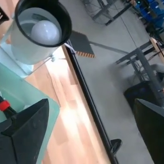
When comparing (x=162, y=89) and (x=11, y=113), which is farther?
(x=162, y=89)

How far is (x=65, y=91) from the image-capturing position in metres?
0.502

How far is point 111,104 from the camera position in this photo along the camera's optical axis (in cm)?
225.2

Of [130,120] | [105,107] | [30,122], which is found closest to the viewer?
[30,122]

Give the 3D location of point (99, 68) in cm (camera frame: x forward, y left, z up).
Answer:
(249.0, -29.1, 22.4)

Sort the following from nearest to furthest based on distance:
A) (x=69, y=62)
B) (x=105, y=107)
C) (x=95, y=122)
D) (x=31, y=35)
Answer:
(x=31, y=35), (x=95, y=122), (x=69, y=62), (x=105, y=107)

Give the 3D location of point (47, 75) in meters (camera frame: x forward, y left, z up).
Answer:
(0.476, 0.110, 0.021)

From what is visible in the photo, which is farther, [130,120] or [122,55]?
[122,55]

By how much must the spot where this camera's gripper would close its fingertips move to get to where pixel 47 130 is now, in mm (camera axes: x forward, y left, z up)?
(206, 81, -86)

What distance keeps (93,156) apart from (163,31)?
189.50 inches

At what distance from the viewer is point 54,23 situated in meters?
0.319

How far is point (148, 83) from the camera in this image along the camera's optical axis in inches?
98.18

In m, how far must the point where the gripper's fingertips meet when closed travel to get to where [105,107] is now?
2.064

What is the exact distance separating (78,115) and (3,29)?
346 mm

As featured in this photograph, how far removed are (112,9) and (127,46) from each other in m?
1.019

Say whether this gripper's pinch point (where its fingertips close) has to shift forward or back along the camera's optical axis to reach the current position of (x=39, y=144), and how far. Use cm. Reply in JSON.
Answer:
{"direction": "back", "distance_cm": 2.4}

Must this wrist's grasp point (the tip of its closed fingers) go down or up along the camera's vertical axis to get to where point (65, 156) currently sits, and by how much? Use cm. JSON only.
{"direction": "down", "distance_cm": 17.8}

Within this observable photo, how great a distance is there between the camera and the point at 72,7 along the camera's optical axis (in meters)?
2.773

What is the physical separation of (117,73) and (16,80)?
2689 millimetres

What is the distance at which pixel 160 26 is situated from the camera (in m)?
4.346

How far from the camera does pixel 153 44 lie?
267.6 centimetres

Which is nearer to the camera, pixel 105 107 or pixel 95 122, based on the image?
pixel 95 122

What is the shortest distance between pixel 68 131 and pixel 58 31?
0.923 ft

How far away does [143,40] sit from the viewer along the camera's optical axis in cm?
490.2

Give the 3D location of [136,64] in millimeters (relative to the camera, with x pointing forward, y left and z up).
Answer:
(3177, -1167, 374)

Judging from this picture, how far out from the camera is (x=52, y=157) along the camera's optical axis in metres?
0.367

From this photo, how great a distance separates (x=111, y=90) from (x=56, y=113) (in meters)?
2.175
